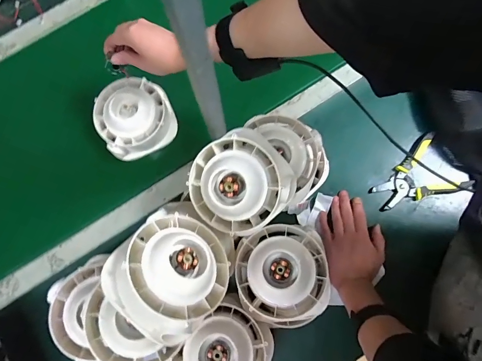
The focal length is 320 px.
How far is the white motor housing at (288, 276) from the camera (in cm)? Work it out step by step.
Endpoints: (283, 224), (283, 328)
True size: about 15.1 cm
Size in pixels = 328 - 224 = 104 px
Distance = focal length * true size / size in pixels = 320 * 15.1 / 104 = 46.5 cm
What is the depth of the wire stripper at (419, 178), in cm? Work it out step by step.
Endpoints: (381, 211), (441, 158)
True size: about 14.6 cm
Size in pixels = sqrt((441 - 381)^2 + (211 - 158)^2) = 80 px
Distance = focal length * true size / size in pixels = 320 * 14.6 / 80 = 58.4 cm
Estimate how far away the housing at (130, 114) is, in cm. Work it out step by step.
Endpoints: (115, 80), (150, 154)
True size: about 15.2 cm
Size in pixels = sqrt((150 - 115)^2 + (154 - 80)^2) = 82 px
Distance = focal length * true size / size in pixels = 320 * 15.2 / 82 = 59.3 cm
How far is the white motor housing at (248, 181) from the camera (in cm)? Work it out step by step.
Endpoints: (200, 217), (275, 148)
True size: about 14.3 cm
Size in pixels = sqrt((275 - 200)^2 + (217 - 148)^2) = 102 px
Distance = focal length * true size / size in pixels = 320 * 14.3 / 102 = 44.9 cm
